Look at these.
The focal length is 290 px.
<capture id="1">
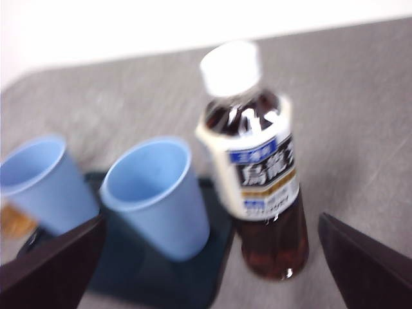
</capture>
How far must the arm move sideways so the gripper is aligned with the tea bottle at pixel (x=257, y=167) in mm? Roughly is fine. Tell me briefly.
Probably 27 mm right.
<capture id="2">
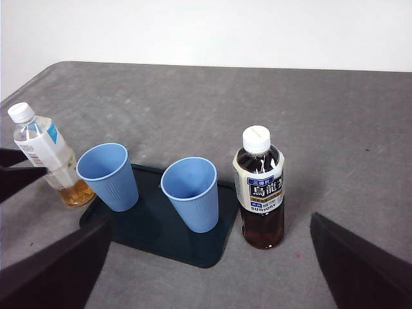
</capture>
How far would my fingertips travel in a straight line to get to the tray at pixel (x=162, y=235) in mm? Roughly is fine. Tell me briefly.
383 mm in a straight line.
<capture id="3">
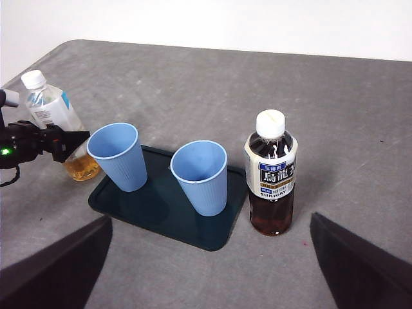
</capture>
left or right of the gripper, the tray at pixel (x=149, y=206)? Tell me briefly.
It's left for the tray at pixel (x=149, y=206).
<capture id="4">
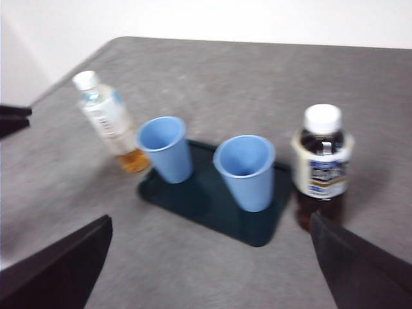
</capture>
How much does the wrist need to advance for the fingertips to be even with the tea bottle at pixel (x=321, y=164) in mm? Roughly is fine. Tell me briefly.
Roughly 184 mm.
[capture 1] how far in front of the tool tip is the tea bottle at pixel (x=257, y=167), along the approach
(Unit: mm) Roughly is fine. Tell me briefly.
55 mm forward.
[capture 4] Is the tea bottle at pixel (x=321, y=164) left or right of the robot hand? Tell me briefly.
Should be right.
